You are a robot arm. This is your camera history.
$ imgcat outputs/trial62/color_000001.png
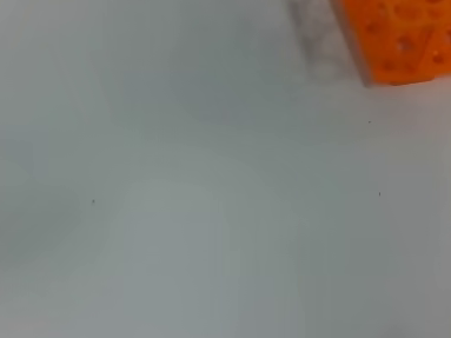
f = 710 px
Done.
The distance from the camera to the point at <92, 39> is 49.1 centimeters.
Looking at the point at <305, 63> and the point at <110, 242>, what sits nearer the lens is the point at <110, 242>.
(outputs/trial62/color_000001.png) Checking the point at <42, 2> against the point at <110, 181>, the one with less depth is the point at <110, 181>.
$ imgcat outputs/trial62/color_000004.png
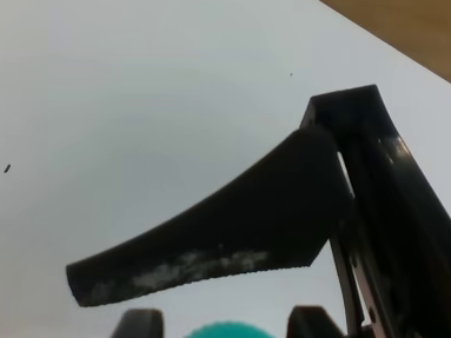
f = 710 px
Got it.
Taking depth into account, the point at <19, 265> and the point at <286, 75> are 24.5 centimeters apart.
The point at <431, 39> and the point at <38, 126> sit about 101.4 centimeters from each other.
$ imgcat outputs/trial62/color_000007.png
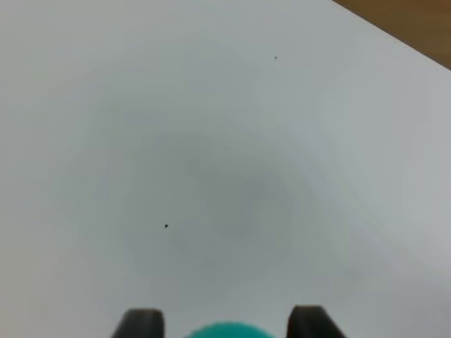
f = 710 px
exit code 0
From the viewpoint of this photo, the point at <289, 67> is 53.3 centimeters away.
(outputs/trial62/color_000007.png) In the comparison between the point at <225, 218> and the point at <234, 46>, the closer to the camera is the point at <225, 218>.
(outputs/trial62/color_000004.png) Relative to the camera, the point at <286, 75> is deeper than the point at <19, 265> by 13.5 centimeters.
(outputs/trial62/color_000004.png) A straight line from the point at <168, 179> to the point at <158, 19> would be 14.9 centimeters long.
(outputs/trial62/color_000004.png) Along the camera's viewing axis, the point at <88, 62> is 50.5 centimeters out.
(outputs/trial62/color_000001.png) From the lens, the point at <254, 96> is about 46.6 centimeters away.
